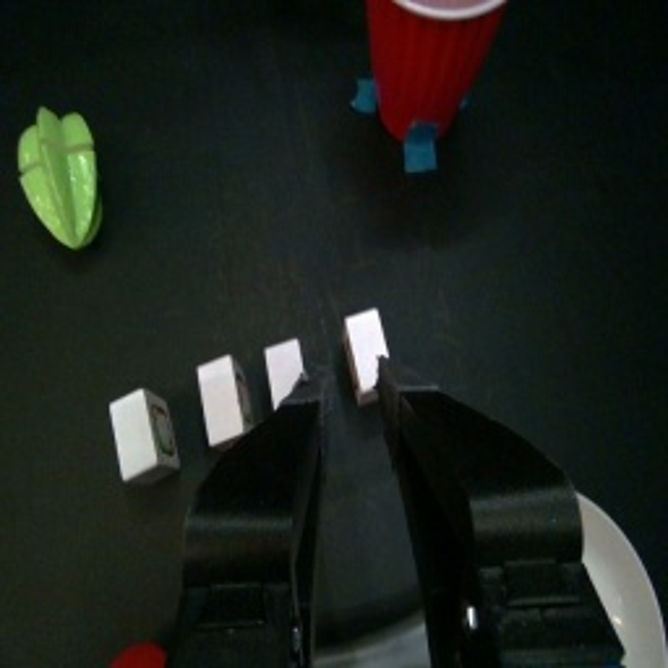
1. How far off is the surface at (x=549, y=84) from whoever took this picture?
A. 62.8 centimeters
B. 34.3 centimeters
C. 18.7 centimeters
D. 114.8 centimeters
B.
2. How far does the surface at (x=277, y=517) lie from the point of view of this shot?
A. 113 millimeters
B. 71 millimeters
B.
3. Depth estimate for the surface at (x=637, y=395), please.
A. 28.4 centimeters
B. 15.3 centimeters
A.
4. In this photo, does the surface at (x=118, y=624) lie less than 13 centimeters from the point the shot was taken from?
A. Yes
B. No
B.
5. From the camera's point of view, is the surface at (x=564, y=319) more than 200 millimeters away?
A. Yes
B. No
A.
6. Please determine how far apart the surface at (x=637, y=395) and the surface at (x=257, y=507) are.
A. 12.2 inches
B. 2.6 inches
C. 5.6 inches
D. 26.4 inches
A.
